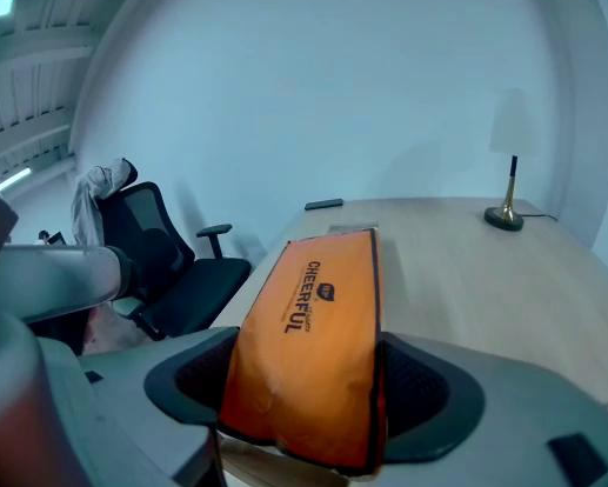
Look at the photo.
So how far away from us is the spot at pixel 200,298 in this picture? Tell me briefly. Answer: Roughly 751 millimetres from the viewpoint.
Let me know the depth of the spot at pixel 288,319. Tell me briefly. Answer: Roughly 107 millimetres from the viewpoint.
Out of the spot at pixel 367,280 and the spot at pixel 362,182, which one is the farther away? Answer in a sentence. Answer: The spot at pixel 362,182 lies farther out.
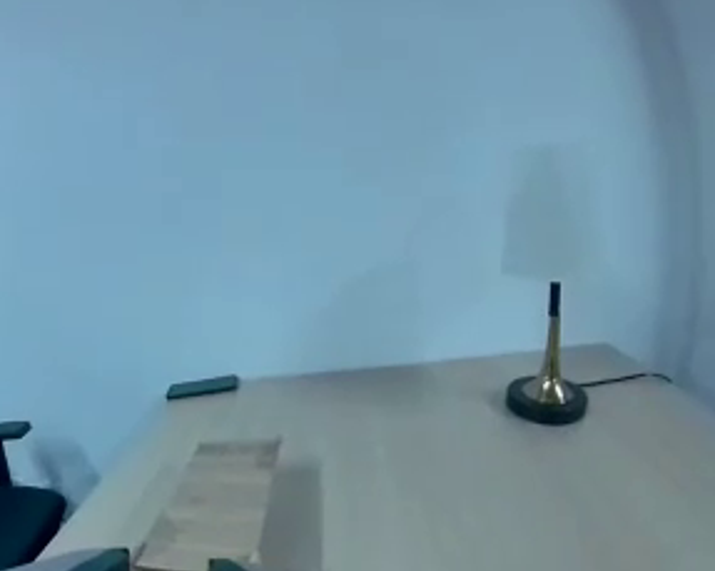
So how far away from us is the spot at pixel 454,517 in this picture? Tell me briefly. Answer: Roughly 397 millimetres from the viewpoint.
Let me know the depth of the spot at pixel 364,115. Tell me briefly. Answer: Roughly 785 millimetres from the viewpoint.
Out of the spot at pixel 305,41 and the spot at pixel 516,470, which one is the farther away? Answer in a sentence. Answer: The spot at pixel 305,41 lies farther out.
